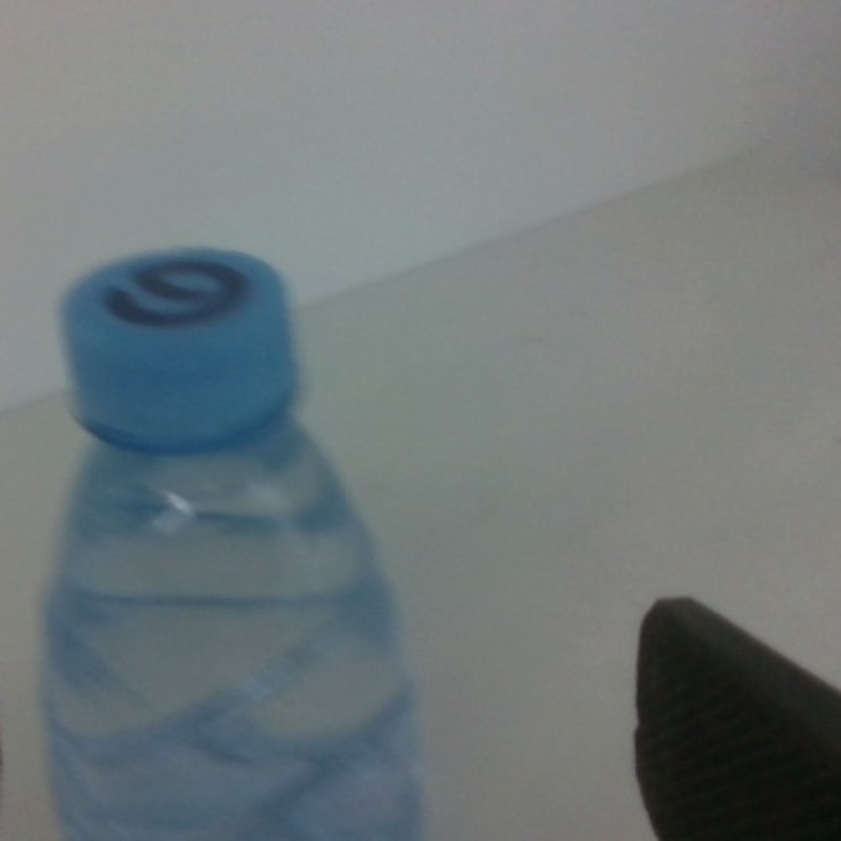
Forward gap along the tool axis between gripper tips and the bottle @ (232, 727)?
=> That'd be 0.141 m.
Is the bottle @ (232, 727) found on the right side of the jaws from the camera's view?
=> no
